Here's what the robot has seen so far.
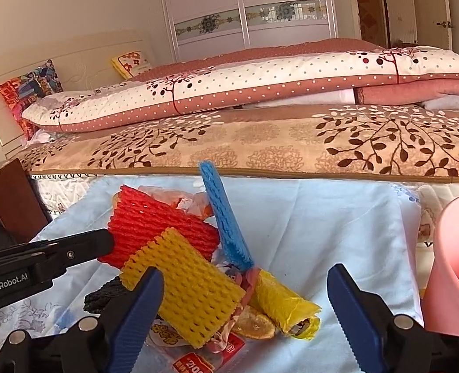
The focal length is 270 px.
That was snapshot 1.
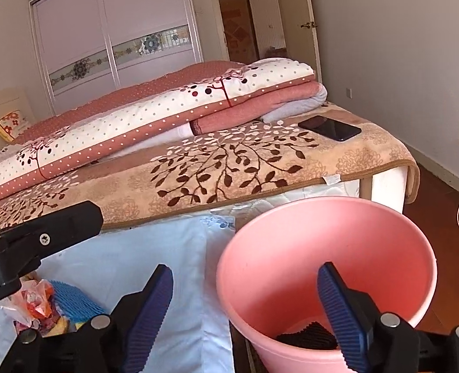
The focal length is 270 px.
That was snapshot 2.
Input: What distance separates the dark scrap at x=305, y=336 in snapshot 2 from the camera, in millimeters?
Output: That's 350mm.
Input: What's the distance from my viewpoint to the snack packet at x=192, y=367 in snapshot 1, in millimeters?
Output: It's about 150mm away.
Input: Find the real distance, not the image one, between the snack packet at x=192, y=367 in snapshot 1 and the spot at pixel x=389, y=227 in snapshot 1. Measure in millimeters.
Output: Best guess: 235mm.
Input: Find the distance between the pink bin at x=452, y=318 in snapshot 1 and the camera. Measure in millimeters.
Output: 144mm from the camera.
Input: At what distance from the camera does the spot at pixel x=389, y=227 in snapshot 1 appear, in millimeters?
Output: The camera is 252mm from the spot at pixel x=389, y=227 in snapshot 1.
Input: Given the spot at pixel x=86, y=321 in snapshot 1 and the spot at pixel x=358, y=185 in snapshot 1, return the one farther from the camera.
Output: The spot at pixel x=358, y=185 in snapshot 1 is the more distant one.
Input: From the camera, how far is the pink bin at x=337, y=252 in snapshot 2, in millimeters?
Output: 355mm or so.
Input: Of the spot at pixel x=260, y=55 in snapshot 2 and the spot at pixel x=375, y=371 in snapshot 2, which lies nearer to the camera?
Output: The spot at pixel x=375, y=371 in snapshot 2 is nearer the lens.
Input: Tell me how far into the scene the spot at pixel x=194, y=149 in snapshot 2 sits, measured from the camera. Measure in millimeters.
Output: The depth is 631mm.
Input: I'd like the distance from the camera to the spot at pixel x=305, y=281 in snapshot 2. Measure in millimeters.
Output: Looks like 383mm.
